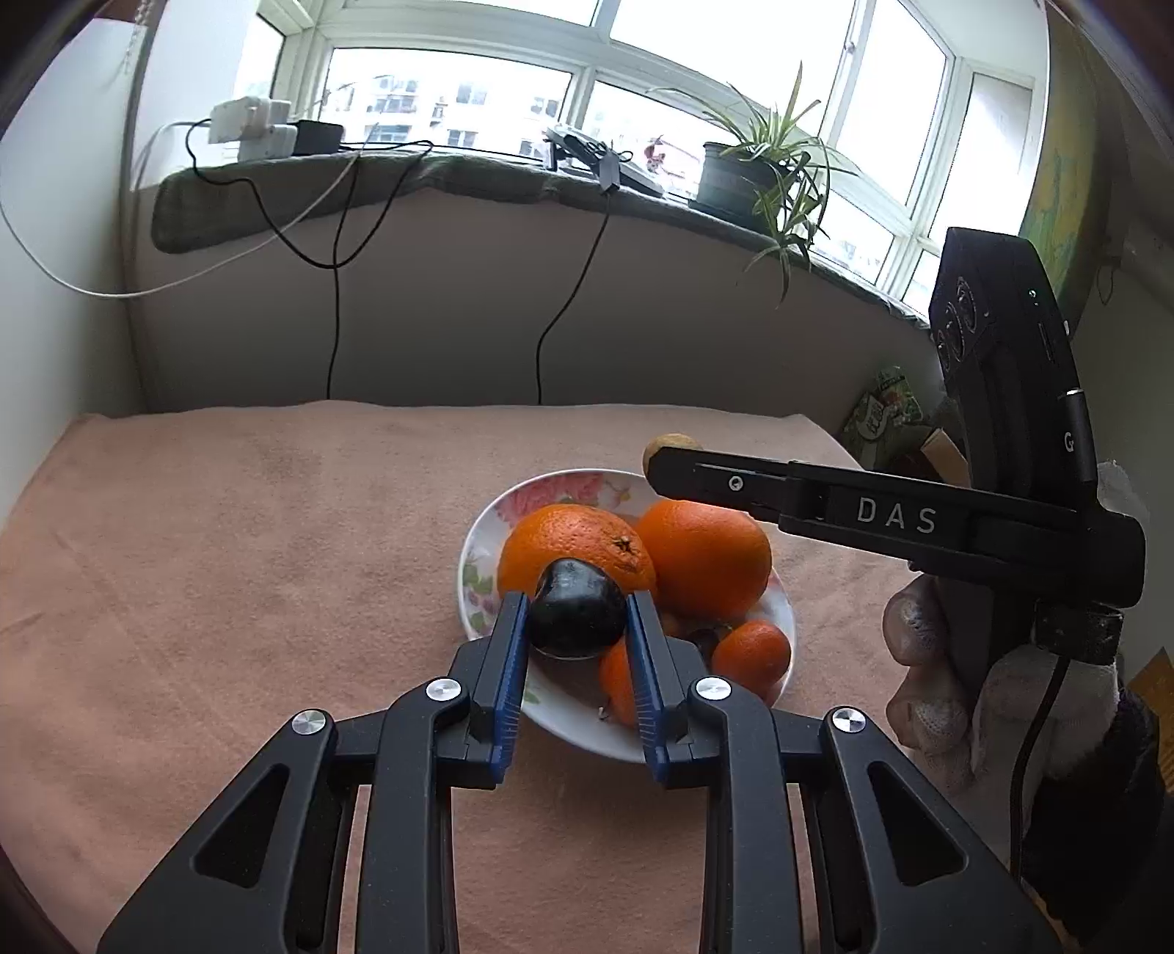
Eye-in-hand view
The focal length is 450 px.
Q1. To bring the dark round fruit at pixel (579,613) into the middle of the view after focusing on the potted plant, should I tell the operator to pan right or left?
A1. left

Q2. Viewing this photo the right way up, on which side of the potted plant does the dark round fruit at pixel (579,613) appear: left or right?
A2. left

